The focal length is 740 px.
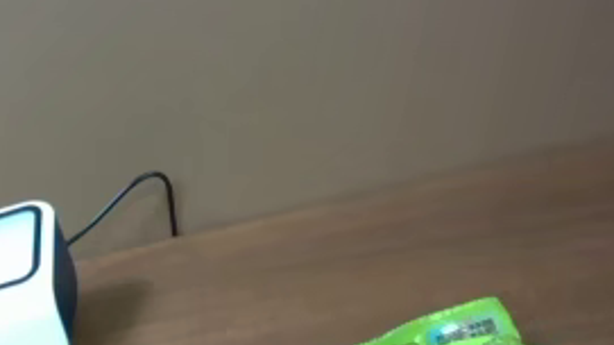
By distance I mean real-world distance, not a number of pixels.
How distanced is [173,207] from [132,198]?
0.036 meters

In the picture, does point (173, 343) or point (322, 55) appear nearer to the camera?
point (173, 343)

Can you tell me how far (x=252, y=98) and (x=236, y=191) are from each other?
0.270ft

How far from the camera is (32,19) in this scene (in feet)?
1.841

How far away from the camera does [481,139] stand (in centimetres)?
63.0

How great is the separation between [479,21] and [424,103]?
69 millimetres

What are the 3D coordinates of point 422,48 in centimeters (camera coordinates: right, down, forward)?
(8.2, -9.1, 59.7)

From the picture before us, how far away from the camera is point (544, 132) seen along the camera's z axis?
0.632m

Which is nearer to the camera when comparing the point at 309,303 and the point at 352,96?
the point at 309,303

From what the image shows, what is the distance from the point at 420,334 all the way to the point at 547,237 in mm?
170

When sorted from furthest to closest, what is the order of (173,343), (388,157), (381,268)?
(388,157) → (381,268) → (173,343)

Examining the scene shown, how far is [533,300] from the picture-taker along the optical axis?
1.457 feet

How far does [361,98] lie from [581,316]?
0.826 feet

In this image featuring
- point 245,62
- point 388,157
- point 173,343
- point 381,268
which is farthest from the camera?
point 388,157

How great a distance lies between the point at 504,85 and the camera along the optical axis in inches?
24.17

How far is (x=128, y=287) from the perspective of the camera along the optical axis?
565 mm

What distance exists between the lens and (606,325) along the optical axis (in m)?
0.410

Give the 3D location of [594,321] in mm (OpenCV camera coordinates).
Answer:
(146, 79, 416)

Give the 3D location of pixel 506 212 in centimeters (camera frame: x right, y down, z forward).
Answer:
(13.4, 2.9, 54.9)

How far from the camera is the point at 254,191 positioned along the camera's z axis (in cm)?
63.3

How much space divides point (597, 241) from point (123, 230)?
36.5 centimetres

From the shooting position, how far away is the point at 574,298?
1.440 ft

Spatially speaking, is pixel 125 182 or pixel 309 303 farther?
pixel 125 182
